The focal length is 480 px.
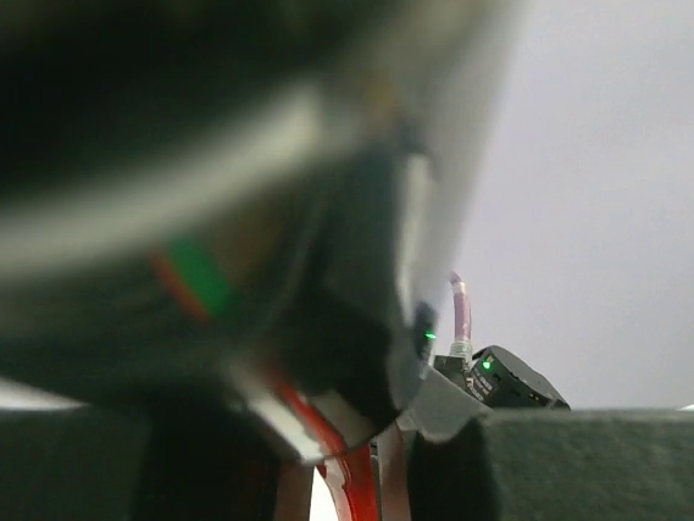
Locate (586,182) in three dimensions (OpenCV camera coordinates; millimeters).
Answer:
(331, -108, 645)

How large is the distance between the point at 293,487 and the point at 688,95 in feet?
2.349

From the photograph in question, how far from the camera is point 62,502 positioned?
3.1 centimetres

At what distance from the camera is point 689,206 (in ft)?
2.021

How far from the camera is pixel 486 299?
0.727 metres

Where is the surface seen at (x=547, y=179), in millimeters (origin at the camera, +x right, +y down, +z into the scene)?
(281, -113, 659)

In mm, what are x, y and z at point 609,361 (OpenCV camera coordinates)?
(395, 152, 697)

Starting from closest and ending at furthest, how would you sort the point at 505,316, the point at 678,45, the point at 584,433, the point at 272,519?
the point at 584,433
the point at 272,519
the point at 678,45
the point at 505,316

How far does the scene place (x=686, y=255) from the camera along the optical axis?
63.2cm

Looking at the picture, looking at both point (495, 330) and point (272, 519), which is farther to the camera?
point (495, 330)

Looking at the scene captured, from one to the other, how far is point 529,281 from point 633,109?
0.267 meters

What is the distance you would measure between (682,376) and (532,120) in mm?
434

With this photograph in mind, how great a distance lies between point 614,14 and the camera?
23.12 inches

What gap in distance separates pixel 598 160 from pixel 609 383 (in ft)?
1.103

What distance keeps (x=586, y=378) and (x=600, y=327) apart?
0.283 ft

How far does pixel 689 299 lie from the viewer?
0.645m

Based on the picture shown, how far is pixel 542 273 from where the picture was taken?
0.693 meters

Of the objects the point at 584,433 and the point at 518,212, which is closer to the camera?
the point at 584,433

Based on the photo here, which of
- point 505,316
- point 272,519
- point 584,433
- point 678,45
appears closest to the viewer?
point 584,433

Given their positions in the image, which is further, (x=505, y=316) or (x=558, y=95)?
(x=505, y=316)

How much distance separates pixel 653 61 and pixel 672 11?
0.058 m

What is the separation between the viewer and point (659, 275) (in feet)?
2.127

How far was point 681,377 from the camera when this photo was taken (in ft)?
2.206
